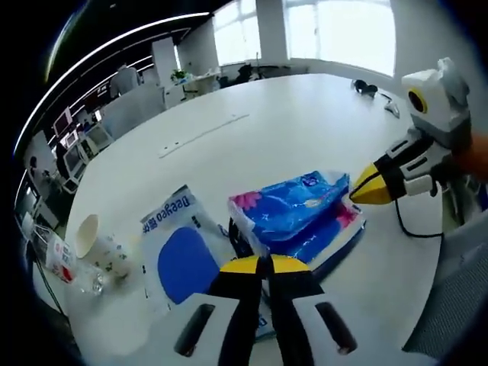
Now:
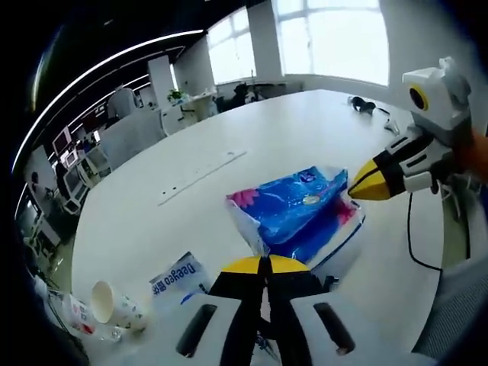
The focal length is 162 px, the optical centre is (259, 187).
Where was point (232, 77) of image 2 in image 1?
[237, 59]
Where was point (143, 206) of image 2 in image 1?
[144, 161]
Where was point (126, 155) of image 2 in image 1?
[129, 127]
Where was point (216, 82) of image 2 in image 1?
[220, 64]
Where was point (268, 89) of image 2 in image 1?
[273, 71]
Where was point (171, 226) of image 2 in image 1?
[170, 172]
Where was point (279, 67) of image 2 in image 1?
[285, 51]
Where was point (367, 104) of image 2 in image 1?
[369, 87]
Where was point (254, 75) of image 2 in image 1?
[259, 57]
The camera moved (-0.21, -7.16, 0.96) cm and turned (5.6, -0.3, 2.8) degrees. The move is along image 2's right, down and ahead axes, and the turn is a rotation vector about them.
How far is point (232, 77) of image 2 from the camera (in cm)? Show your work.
In image 1: (237, 59)
Lens distortion: too large to triangulate
Estimated depth ≈ 303.9 cm
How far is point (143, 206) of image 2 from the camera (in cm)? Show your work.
In image 1: (144, 161)
Lens distortion: too large to triangulate
Estimated depth ≈ 35.1 cm
